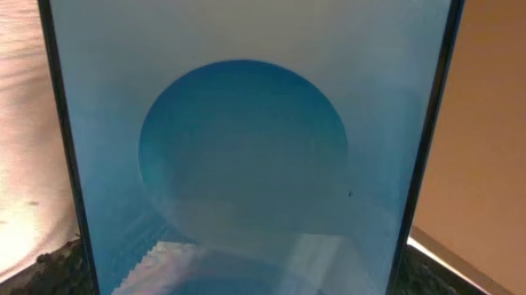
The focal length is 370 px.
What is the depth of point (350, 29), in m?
0.070
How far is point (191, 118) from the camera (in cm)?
7.8
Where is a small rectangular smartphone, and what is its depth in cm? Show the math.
Location: (248, 38)
Edges: (62, 129), (432, 129)
Apparent span = 432 - 62 = 370 px
True span ≈ 7.7 cm
Distance = focal length · true span / apparent span = 370 · 7.7 / 370 = 7.7 cm
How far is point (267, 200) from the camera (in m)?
0.085
